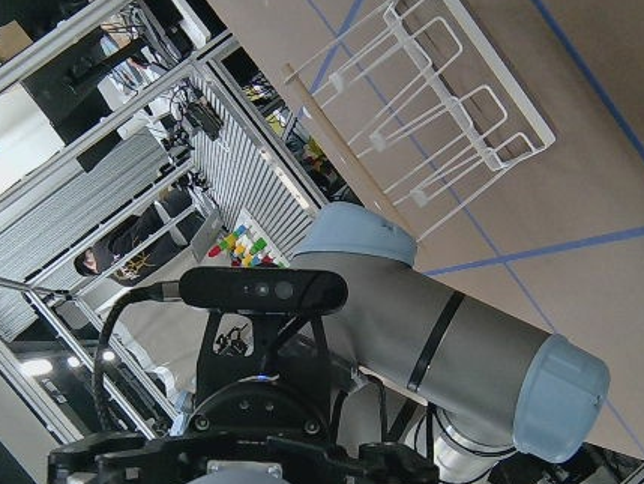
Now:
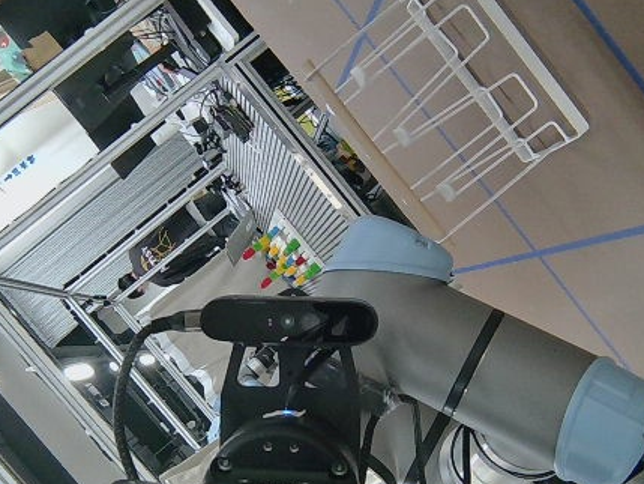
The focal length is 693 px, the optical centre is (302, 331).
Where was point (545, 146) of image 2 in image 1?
[513, 156]
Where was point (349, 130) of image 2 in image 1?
[325, 133]
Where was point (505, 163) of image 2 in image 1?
[474, 171]
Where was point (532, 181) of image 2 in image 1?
[499, 189]
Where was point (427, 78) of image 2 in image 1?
[401, 87]
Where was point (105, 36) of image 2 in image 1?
[78, 29]
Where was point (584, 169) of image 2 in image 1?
[550, 179]
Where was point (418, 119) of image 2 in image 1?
[392, 126]
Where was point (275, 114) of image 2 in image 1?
[245, 113]
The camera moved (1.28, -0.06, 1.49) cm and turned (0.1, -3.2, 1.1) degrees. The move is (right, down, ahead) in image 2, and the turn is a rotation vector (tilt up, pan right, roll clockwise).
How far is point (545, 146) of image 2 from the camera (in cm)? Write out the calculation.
In image 1: (513, 156)
Lens distortion: small
Corrected for the turn = (513, 156) rotated by (-0.1, 3.2, -1.1) degrees = (552, 150)
Shift in x = 552 - 545 = 7 px, too small to triangulate
Depth by eye: about 78.2 cm
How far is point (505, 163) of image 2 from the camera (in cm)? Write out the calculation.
In image 1: (474, 171)
Lens distortion: small
Corrected for the turn = (474, 171) rotated by (-0.1, 3.2, -1.1) degrees = (512, 166)
Shift in x = 512 - 505 = 7 px, too small to triangulate
Depth by eye: about 88.8 cm
